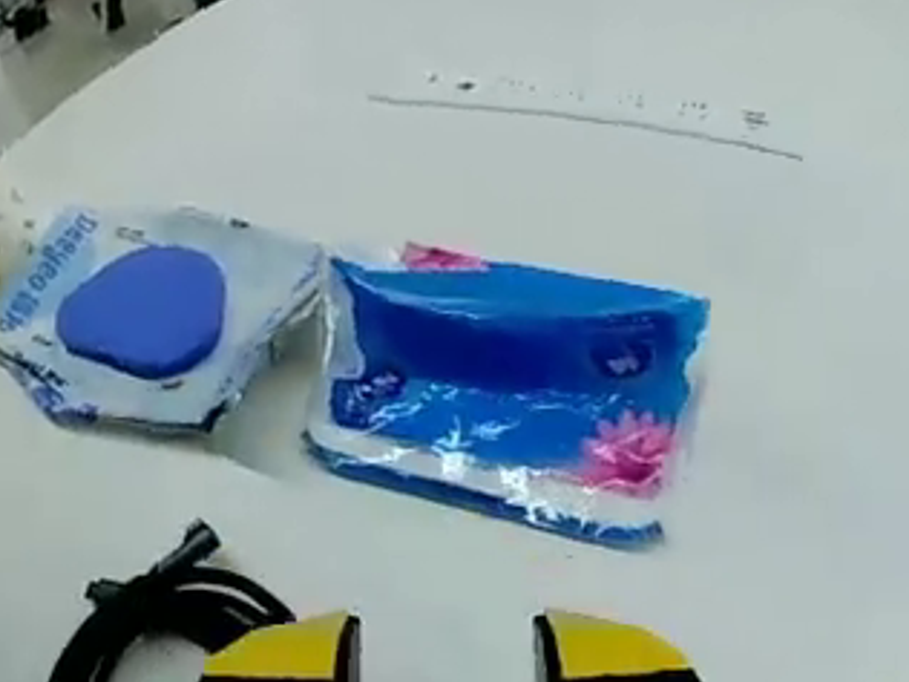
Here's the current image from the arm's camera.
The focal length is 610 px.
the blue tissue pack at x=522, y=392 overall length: 12.3 cm.
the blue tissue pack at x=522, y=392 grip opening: 7.8 cm.
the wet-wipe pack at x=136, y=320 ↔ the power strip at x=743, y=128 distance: 35.0 cm.
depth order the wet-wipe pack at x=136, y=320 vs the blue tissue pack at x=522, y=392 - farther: The wet-wipe pack.
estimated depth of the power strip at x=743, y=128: 31.8 cm.
